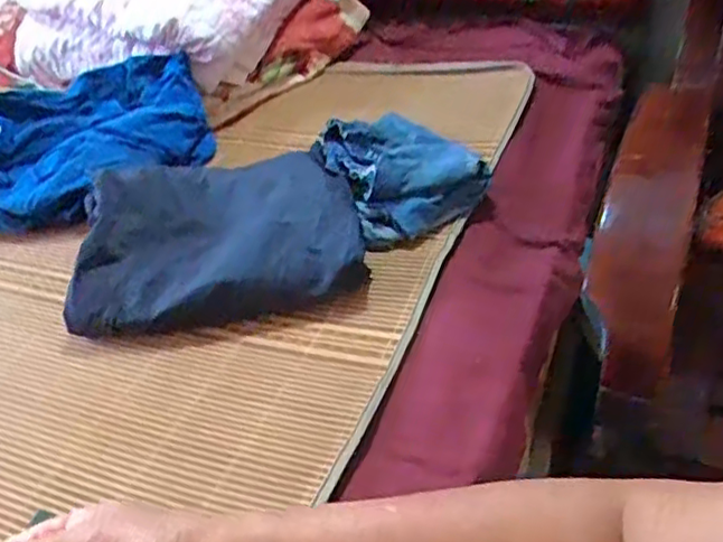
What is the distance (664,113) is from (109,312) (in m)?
0.65

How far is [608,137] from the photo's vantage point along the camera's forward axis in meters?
0.91

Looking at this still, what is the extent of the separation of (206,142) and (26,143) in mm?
231

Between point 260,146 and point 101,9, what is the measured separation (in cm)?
33.5

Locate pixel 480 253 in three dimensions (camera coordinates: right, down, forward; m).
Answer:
(0.120, -0.017, 0.714)

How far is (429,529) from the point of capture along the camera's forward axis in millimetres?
374

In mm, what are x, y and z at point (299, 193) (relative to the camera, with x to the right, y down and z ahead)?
(-67, -83, 760)

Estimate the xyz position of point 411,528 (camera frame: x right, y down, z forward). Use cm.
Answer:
(2.6, 13.6, 37.4)

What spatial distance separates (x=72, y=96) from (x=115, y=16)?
0.15 meters

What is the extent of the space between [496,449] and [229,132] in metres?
0.60

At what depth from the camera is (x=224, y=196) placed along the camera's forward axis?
2.579ft

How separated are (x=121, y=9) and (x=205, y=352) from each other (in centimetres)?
62.7

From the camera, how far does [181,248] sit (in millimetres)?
724

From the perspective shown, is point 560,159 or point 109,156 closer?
point 109,156

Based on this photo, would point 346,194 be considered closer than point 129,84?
Yes

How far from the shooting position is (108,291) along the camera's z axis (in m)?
0.67

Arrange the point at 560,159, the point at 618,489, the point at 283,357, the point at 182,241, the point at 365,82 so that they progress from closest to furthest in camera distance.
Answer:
the point at 618,489
the point at 283,357
the point at 182,241
the point at 560,159
the point at 365,82

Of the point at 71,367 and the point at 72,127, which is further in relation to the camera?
the point at 72,127

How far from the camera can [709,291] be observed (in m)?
0.86

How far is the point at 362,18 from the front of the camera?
111.3 cm

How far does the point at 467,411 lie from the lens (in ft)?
1.93

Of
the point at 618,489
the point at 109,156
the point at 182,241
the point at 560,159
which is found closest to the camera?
the point at 618,489

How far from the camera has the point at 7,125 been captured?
2.992 feet
